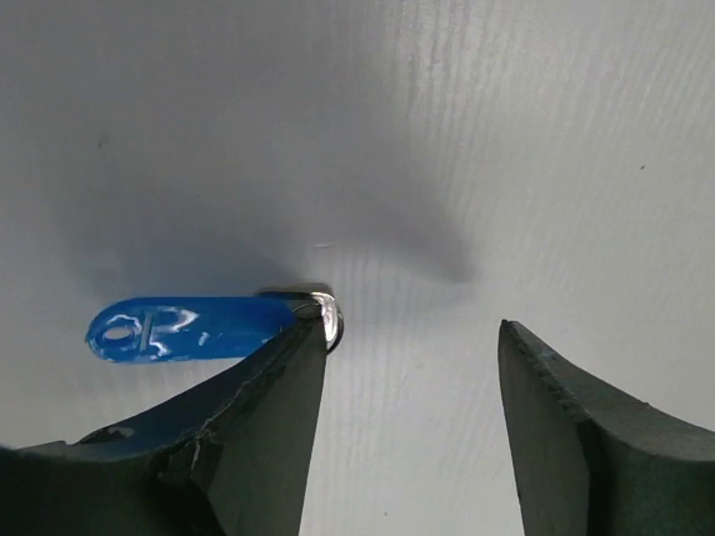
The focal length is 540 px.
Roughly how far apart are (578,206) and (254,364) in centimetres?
10.2

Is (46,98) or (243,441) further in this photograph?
(46,98)

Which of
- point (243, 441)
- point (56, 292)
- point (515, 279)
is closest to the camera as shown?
point (243, 441)

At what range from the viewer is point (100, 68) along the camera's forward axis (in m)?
0.115

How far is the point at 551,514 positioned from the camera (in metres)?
0.088

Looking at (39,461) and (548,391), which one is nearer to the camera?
(39,461)

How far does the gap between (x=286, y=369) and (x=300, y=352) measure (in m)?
0.012

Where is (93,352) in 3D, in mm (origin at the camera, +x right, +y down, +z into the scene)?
(-67, 22, 147)

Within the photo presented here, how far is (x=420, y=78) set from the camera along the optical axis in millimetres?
125

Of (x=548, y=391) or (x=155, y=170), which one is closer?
(x=548, y=391)

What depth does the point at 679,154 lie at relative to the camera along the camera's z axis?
0.484 feet

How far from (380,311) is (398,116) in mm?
59

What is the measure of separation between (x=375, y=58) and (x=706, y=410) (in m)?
0.211

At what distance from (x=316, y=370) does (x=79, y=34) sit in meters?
0.089

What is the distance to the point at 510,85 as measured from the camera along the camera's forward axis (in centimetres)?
12.9

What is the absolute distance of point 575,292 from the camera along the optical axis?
171mm

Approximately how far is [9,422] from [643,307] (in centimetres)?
20.0

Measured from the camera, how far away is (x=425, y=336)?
17.1cm

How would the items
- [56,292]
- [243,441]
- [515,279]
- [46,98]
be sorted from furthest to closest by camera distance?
[515,279]
[56,292]
[46,98]
[243,441]

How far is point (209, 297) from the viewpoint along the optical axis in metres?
0.147

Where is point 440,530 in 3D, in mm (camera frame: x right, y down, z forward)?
(37, 116, 236)

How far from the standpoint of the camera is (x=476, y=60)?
125 millimetres

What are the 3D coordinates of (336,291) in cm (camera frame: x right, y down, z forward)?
(-0.5, 0.7, 15.5)
